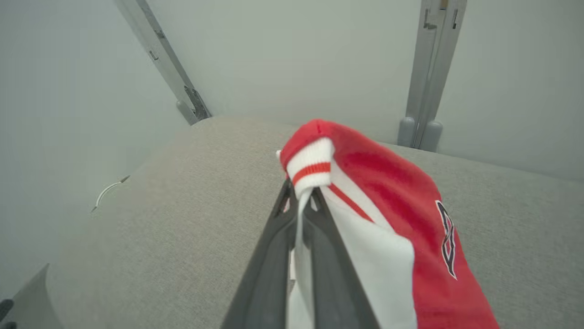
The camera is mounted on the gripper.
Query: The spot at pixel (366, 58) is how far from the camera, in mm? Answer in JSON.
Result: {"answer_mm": 575}
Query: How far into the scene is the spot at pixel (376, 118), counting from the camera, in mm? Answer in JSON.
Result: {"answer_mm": 686}
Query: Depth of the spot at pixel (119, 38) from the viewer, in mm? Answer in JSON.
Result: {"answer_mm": 799}
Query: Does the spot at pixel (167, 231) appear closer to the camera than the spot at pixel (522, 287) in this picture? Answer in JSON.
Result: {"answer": false}
